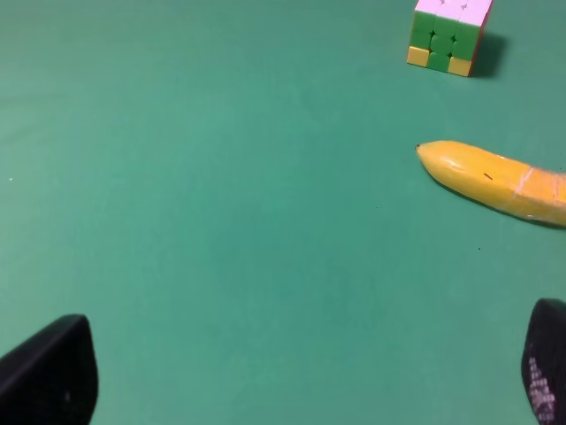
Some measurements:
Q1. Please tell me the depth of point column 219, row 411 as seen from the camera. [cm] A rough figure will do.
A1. roughly 33 cm

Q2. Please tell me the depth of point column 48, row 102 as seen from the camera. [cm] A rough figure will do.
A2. roughly 48 cm

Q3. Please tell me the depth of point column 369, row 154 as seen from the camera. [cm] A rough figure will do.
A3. roughly 43 cm

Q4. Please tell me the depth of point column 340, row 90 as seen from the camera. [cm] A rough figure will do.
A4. roughly 47 cm

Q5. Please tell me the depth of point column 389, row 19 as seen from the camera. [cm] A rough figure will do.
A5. roughly 52 cm

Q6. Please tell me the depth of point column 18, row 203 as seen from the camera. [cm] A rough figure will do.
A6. roughly 42 cm

